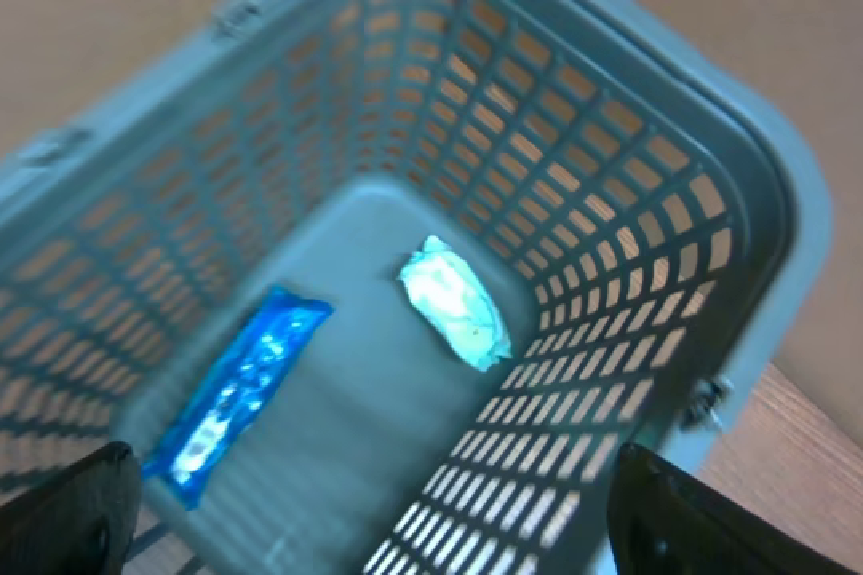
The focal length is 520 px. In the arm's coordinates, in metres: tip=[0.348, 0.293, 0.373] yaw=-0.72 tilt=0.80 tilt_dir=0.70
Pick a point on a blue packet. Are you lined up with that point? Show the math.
Blue packet: at (253, 366)
Spot straight below the gripper: (299, 467)
Offset right in the picture ≈ -0.041 m
Offset up in the picture ≈ 0.076 m
Picture right, in the arm's axes = (cos(yaw), sin(yaw)) = (cos(-0.72), sin(-0.72)) = (0.752, -0.659)
Picture up, in the arm's axes = (-sin(yaw), cos(yaw)) = (0.659, 0.752)
Move = offset right * picture right + offset up * picture up = -0.041 * (0.752, -0.659) + 0.076 * (0.659, 0.752) = (0.019, 0.084) m
Target = tip + move = (0.348, 0.293) + (0.019, 0.084) = (0.367, 0.377) m
Length of the move = sqrt(0.019^2 + 0.084^2) = 0.086 m
Lined up (within 0.02 m)? 0.086 >= 0.02, so no
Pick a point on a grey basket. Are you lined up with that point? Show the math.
Grey basket: at (344, 128)
Spot straight below the gripper: (299, 467)
Offset right in the picture ≈ 0.018 m
Offset up in the picture ≈ 0.242 m
Picture right, in the arm's axes = (cos(yaw), sin(yaw)) = (cos(-0.72), sin(-0.72)) = (0.752, -0.659)
Picture up, in the arm's axes = (-sin(yaw), cos(yaw)) = (0.659, 0.752)
Move = offset right * picture right + offset up * picture up = 0.018 * (0.752, -0.659) + 0.242 * (0.659, 0.752) = (0.173, 0.170) m
Target = tip + move = (0.348, 0.293) + (0.173, 0.170) = (0.521, 0.463) m
Length of the move = sqrt(0.173^2 + 0.170^2) = 0.243 m
Lined up (within 0.02 m)? 0.243 >= 0.02, so no
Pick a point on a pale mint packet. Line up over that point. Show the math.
Pale mint packet: at (448, 294)
Spot straight below the gripper: (299, 467)
Offset right in the picture ≈ 0.121 m
Offset up in the picture ≈ 0.144 m
Picture right, in the arm's axes = (cos(yaw), sin(yaw)) = (cos(-0.72), sin(-0.72)) = (0.752, -0.659)
Picture up, in the arm's axes = (-sin(yaw), cos(yaw)) = (0.659, 0.752)
Move = offset right * picture right + offset up * picture up = 0.121 * (0.752, -0.659) + 0.144 * (0.659, 0.752) = (0.186, 0.029) m
Target = tip + move = (0.348, 0.293) + (0.186, 0.029) = (0.534, 0.322) m
Length of the move = sqrt(0.186^2 + 0.029^2) = 0.188 m
Lined up before moving (within 0.02 m)? 0.188 >= 0.02, so no
